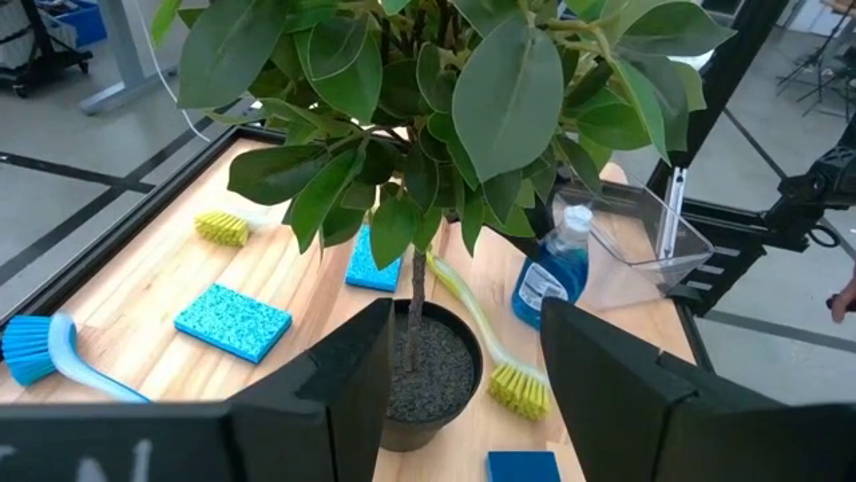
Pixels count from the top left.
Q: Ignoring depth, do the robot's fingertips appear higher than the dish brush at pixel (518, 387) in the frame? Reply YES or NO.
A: YES
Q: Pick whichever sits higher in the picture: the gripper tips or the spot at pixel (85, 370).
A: the gripper tips
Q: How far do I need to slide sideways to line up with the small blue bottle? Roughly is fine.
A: 13 cm right
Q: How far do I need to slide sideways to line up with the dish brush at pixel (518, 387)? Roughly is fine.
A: 8 cm right
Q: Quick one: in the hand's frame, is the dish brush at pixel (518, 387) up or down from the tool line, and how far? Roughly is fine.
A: 23 cm down
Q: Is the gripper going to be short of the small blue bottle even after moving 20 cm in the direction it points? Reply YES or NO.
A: YES
